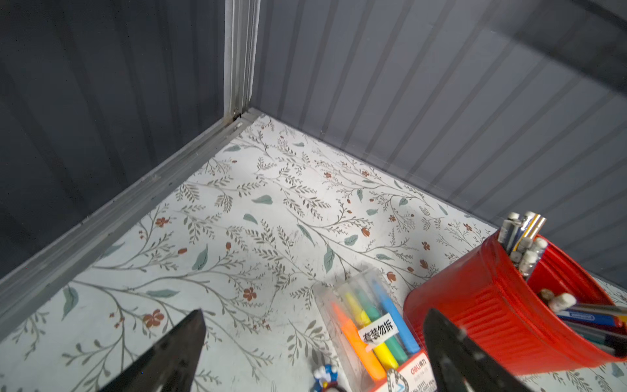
Prompt: What distance is pixel x=87, y=92 from the camera at, in inches? Return JSON.
Response: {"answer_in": 9.4}

Prompt: What distance is pixel x=85, y=347 from the camera at, in inches? Return JSON.
Response: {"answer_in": 7.3}

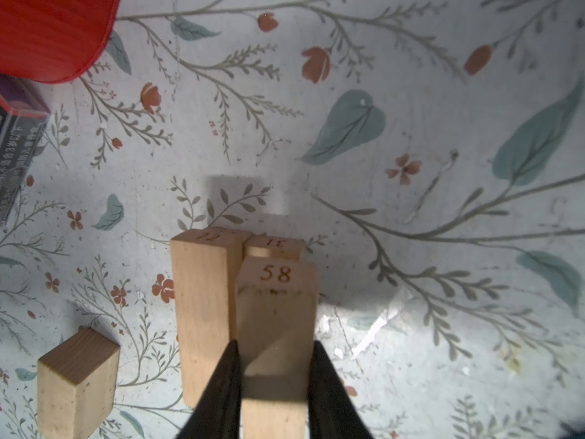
Prompt: What distance is pixel x=35, y=293 from the camera at, in inches? Return JSON.
Response: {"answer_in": 6.5}

Prompt: What distance is pixel x=501, y=415 from the camera at, in inches? Return JSON.
Response: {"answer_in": 4.3}

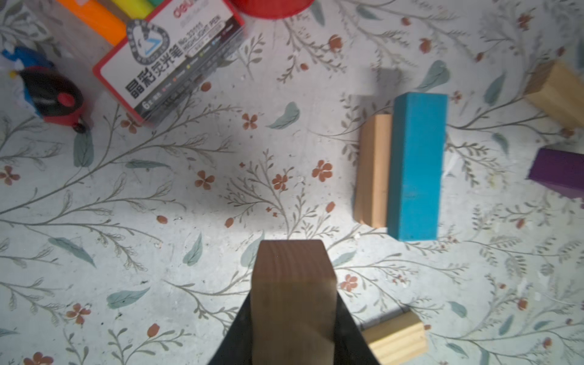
Prompt: What distance is pixel x=222, y=89 from the camera at, in inches? Return JSON.
Response: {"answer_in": 6.0}

Prompt: What distance is pixel x=412, y=281 from the camera at, in inches? Return JSON.
Response: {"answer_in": 7.5}

